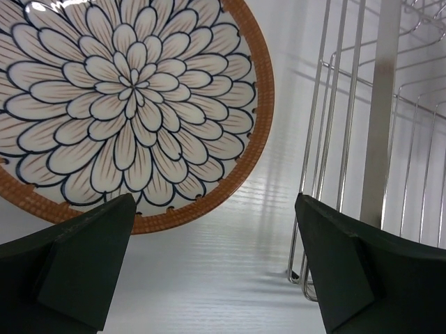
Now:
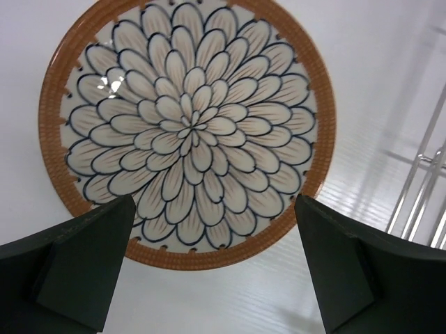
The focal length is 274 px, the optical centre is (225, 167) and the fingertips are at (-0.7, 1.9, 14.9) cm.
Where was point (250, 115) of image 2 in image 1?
[189, 69]
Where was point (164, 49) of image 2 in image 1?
[82, 5]
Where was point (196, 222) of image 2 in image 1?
[162, 183]
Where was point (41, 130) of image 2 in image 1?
out of view
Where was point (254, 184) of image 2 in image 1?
[209, 133]
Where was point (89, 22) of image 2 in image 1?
out of view
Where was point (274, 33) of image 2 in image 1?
out of view
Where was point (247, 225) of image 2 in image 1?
[215, 172]
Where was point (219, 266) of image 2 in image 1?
[204, 213]
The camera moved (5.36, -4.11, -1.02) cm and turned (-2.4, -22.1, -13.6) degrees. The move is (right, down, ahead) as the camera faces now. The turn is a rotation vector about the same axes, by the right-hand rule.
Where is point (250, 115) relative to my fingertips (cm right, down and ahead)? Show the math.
Same point in image 1: (189, 69)
Lens distortion: small
With the camera's turn undone = (189, 69) rotated by (2.4, 22.1, 13.6) degrees = (323, 58)
Disparity in x = 323 - 250 = 73 px
Pixels from centre = 323 - 225 = 98 px
Depth = (focal length × move right - pixels from centre × move ahead) / disparity = (274 × 5.36 - 98 × (-1.02)) / 73 = (1468.64 - (-99.96)) / 73 = 1568.6 / 73 = 21.5 cm
Right of the camera = (x - centre x) × depth / focal length = (250 - 225) × 21.5 / 274 = 2.0 cm
Down from the camera = (y - centre y) × depth / focal length = (115 - 167) × 21.5 / 274 = -4.1 cm
Offset = (right, down, depth) - fingertips = (2.0, -4.1, 21.5) - (-0.7, 1.9, 14.9) = (2.7, -6.0, 6.6) cm
Between the fingers? no
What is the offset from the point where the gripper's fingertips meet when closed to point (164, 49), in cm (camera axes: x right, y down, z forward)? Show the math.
Same point in image 1: (82, 5)
Lens distortion: small
With the camera's turn undone = (82, 5) rotated by (2.4, 22.1, 13.6) degrees = (235, -11)
Disparity in x = 235 - 164 = 71 px
Pixels from centre = 235 - 225 = 10 px
Depth = (focal length × move right - pixels from centre × move ahead) / disparity = (274 × 5.36 - 10 × (-1.02)) / 71 = (1468.64 - (-10.2)) / 71 = 1478.84 / 71 = 20.8 cm
Right of the camera = (x - centre x) × depth / focal length = (164 - 225) × 20.8 / 274 = -4.6 cm
Down from the camera = (y - centre y) × depth / focal length = (49 - 167) × 20.8 / 274 = -9.0 cm
Offset = (right, down, depth) - fingertips = (-4.6, -9.0, 20.8) - (-0.7, 1.9, 14.9) = (-3.9, -10.9, 5.9) cm
Between the fingers? no
